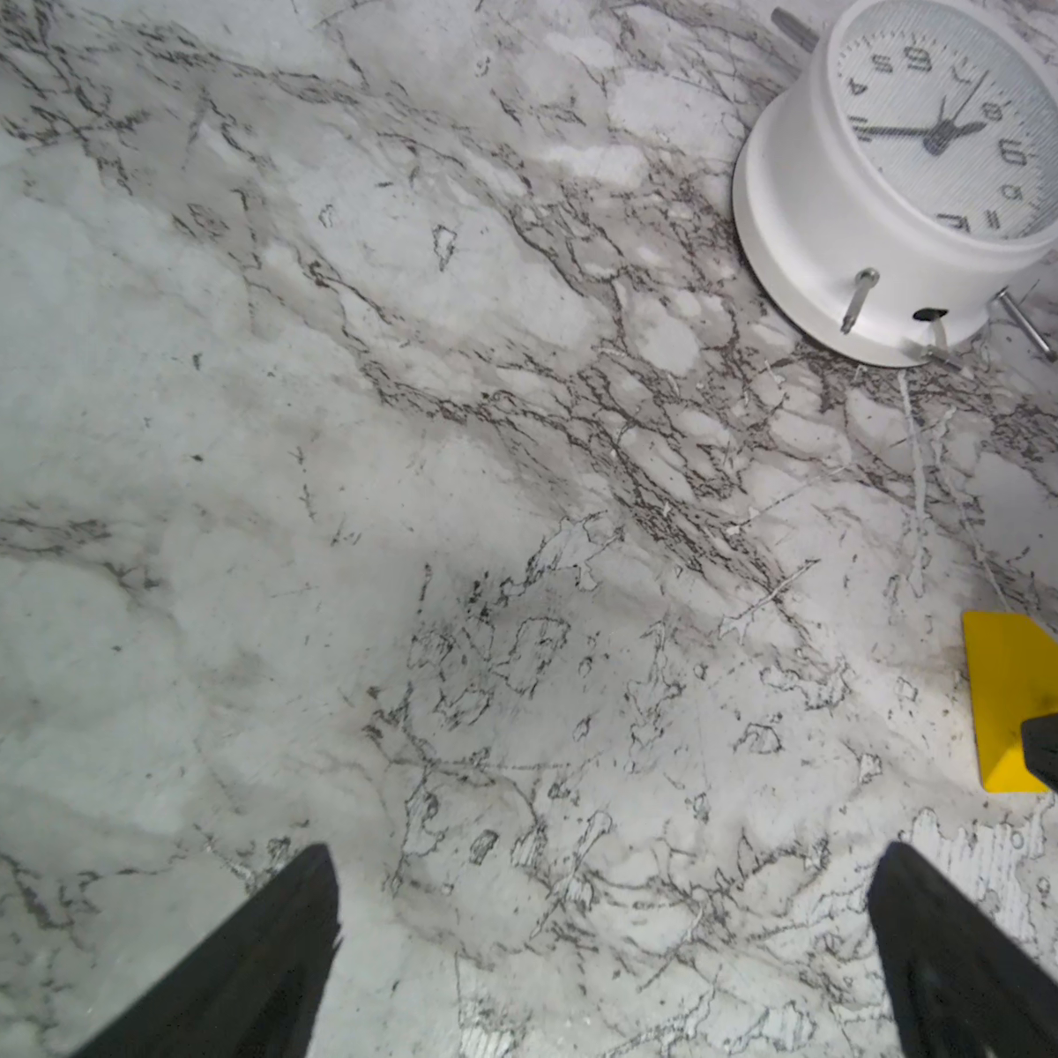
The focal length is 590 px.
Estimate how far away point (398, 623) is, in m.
0.174
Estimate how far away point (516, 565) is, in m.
0.185
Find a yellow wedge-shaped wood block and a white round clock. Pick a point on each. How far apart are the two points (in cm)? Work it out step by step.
Yellow wedge-shaped wood block: pixel (1031, 681), depth ≈ 19.6 cm
White round clock: pixel (913, 163), depth ≈ 19.9 cm
Gap across the image ≈ 16.6 cm
Depth gap = 19.9 − 19.6 = 0.3 cm
Straight-line distance = √(gap across the image² + depth gap²) = √(16.6² + 0.3²) = 16.6 cm
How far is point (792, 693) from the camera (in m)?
0.195
